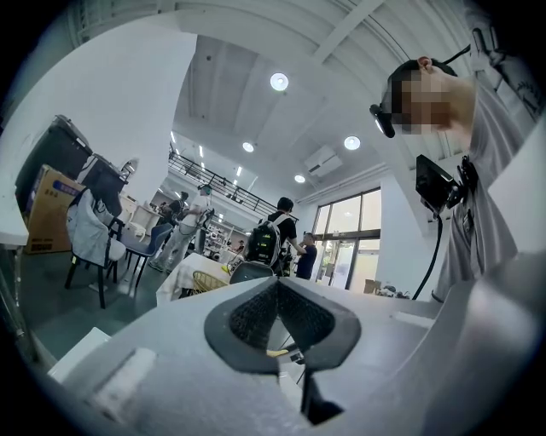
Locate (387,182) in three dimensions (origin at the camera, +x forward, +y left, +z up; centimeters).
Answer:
(345.1, -381.3, 104.0)

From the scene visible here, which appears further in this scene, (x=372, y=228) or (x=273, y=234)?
(x=372, y=228)

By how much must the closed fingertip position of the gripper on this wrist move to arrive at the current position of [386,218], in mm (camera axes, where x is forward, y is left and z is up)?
(2989, -3279, -94)

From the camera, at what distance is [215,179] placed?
20.325ft

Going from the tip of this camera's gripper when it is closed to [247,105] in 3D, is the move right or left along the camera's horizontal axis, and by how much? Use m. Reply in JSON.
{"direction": "left", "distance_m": 1.085}

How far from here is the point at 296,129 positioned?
4.598m

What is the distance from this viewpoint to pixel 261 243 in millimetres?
1219

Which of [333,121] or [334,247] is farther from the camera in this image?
[334,247]

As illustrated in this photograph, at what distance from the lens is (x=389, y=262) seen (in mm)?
2536

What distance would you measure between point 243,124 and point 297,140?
2.580 meters

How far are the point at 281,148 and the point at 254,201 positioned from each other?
3025 mm

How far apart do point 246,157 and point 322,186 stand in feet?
14.019

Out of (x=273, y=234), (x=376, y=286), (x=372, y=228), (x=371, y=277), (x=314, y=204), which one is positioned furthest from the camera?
(x=314, y=204)

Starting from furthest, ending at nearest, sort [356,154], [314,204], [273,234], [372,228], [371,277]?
[314,204] > [356,154] > [372,228] > [371,277] > [273,234]

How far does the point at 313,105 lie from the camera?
352.3 centimetres

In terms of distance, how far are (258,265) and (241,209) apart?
17.457ft

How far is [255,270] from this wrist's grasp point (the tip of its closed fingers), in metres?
1.011

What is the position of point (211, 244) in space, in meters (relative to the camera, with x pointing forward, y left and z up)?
(5.704, 3.013, -1.502)

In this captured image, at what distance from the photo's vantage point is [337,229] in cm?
502.1

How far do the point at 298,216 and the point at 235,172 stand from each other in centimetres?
475.9

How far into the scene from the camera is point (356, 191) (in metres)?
4.850

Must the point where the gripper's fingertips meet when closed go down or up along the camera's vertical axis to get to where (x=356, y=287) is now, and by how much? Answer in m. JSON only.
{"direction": "down", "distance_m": 2.247}

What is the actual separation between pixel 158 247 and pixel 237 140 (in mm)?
6439

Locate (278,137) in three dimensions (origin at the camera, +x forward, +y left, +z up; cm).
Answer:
(521.2, -18.6, 336.7)

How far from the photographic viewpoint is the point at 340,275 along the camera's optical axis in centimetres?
393.9

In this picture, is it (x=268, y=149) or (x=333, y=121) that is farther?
(x=268, y=149)

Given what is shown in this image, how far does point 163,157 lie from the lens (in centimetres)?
275.6
